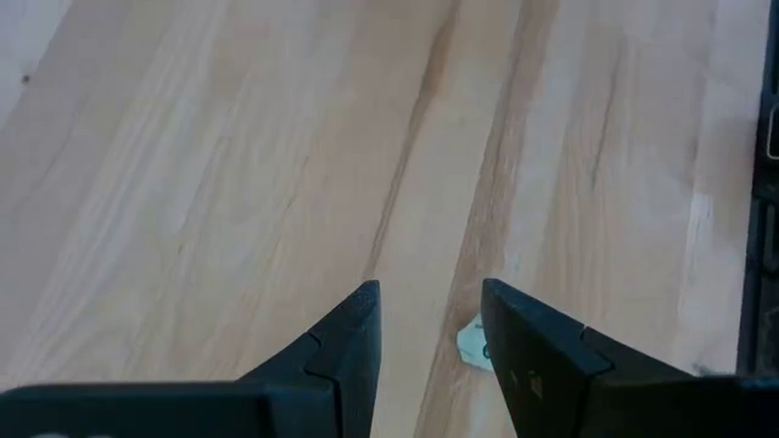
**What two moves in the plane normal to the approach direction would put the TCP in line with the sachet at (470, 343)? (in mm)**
32 mm to the right, then 80 mm down

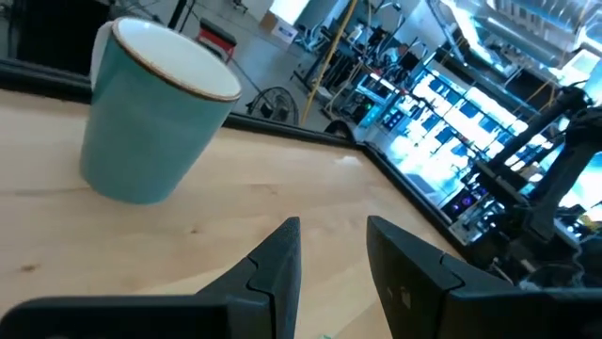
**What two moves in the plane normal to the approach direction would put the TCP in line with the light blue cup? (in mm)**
113 mm to the left, then 24 mm up

